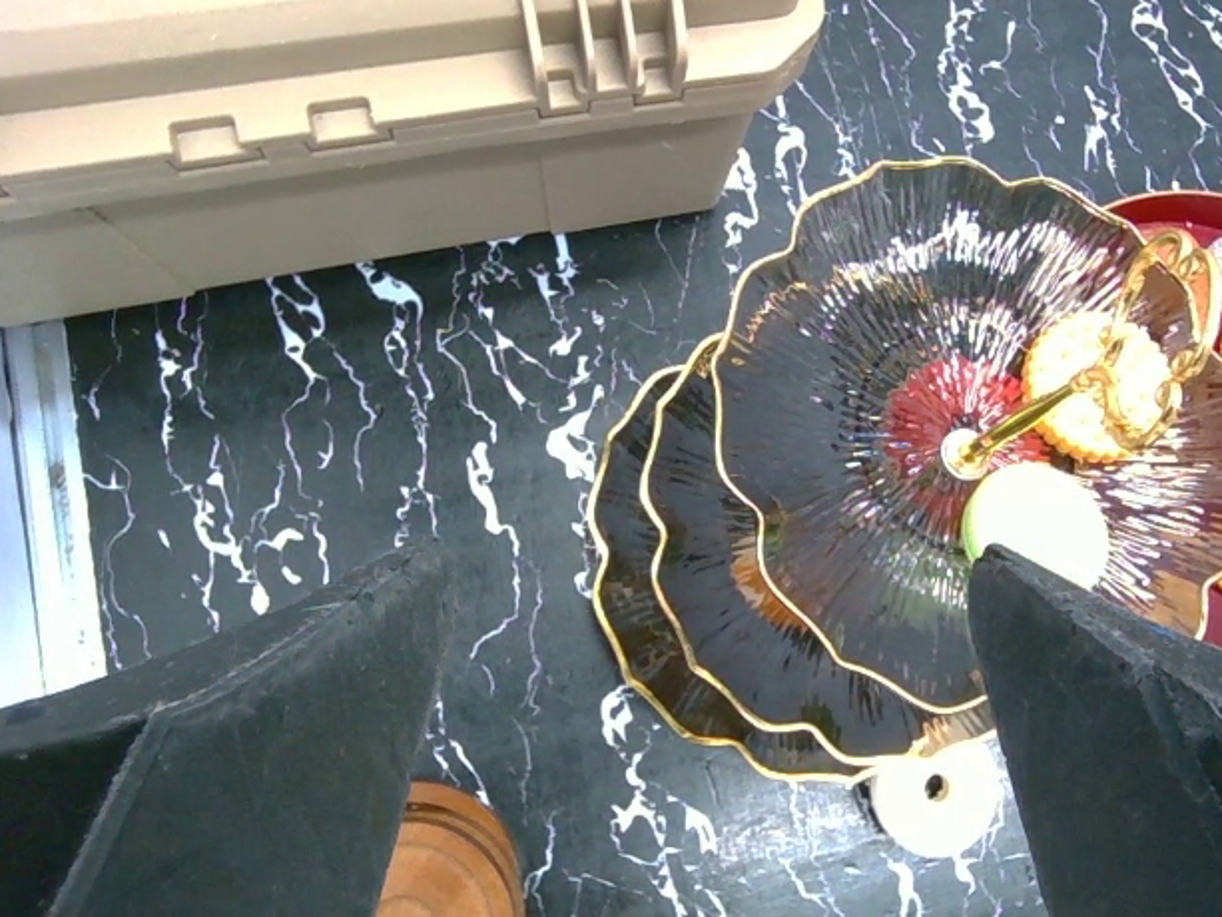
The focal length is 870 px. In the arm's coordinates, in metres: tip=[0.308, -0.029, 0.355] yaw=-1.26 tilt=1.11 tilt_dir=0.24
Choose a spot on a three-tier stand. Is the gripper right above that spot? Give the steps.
Three-tier stand: at (812, 421)
Spot straight below the gripper: (629, 615)
Gap right in the picture ≈ 0.040 m
Gap up in the picture ≈ 0.046 m
Picture right, in the arm's axes = (cos(yaw), sin(yaw)) = (cos(-1.26), sin(-1.26)) = (0.306, -0.952)
Picture up, in the arm's axes = (-sin(yaw), cos(yaw)) = (0.952, 0.306)
Move = gap right * picture right + gap up * picture up = 0.040 * (0.306, -0.952) + 0.046 * (0.952, 0.306) = (0.056, -0.024) m
New position = tip + move = (0.308, -0.029) + (0.056, -0.024) = (0.364, -0.053) m
Length of the move = sqrt(0.056^2 + (-0.024)^2) = 0.061 m
Lined up (within 0.02 m)? 0.061 >= 0.02, so no
